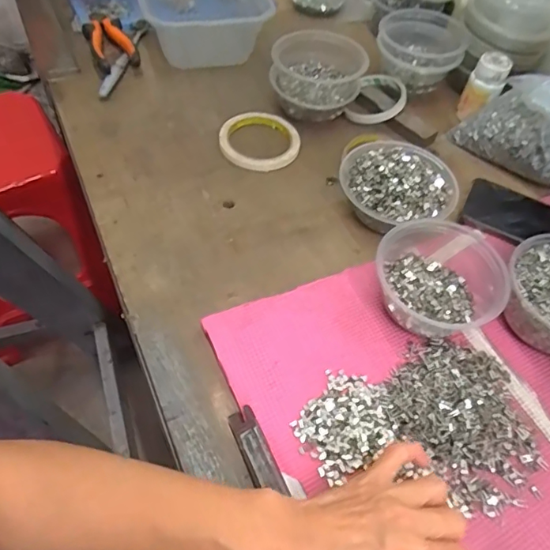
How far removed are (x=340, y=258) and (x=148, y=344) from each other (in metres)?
0.212

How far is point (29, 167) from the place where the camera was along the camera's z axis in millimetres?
912

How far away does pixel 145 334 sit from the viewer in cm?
45.4

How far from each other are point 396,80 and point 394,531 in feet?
1.821

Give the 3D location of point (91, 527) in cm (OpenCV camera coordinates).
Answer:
(-11.4, 15.7, 31.0)

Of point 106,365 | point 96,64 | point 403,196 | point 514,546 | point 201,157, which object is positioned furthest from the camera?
point 106,365

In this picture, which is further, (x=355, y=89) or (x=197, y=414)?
(x=355, y=89)

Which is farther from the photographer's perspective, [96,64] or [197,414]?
[96,64]

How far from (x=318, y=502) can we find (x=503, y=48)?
599 mm

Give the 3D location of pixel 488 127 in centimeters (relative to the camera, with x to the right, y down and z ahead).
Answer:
(26.1, -18.0, 61.0)

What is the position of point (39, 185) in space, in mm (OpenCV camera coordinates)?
(-432, -165, 916)

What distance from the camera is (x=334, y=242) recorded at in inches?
21.18

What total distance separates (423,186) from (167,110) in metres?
0.339

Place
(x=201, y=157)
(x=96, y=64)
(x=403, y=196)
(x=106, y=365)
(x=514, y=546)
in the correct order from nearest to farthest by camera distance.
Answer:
(x=514, y=546) < (x=403, y=196) < (x=201, y=157) < (x=96, y=64) < (x=106, y=365)

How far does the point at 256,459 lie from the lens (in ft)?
1.252

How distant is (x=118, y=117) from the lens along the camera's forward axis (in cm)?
62.2

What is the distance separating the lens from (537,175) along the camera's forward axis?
57.9 cm

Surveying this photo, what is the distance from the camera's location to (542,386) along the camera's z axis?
0.446 meters

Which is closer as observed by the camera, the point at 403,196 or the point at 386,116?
the point at 403,196

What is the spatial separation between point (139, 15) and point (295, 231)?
46.4 centimetres

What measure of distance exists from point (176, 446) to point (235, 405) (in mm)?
56

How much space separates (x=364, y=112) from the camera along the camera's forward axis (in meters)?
0.640

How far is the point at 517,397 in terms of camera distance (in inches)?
16.95
